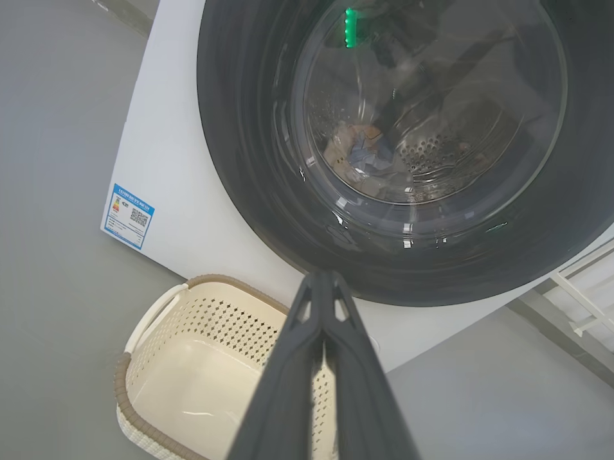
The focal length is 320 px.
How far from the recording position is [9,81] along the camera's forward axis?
2.010 feet

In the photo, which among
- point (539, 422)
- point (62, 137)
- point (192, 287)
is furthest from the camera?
point (539, 422)

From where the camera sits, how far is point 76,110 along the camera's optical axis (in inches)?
25.82

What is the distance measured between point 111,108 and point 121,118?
0.092 feet

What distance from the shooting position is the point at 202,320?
514 millimetres

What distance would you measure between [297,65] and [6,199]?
1.697ft

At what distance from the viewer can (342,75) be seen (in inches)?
14.06

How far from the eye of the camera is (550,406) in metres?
0.978

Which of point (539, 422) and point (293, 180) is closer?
point (293, 180)

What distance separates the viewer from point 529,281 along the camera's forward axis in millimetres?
366

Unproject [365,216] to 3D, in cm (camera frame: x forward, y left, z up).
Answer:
(43.0, -8.1, 1.9)

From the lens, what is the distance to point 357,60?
0.348m

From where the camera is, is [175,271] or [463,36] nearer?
[463,36]

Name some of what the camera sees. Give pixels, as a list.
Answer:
- drum [429,149]

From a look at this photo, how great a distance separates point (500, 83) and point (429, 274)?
0.784 feet

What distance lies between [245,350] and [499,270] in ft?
1.342

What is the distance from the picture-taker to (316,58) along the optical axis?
0.338m

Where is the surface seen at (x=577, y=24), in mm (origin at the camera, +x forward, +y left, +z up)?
(242, -235, 180)
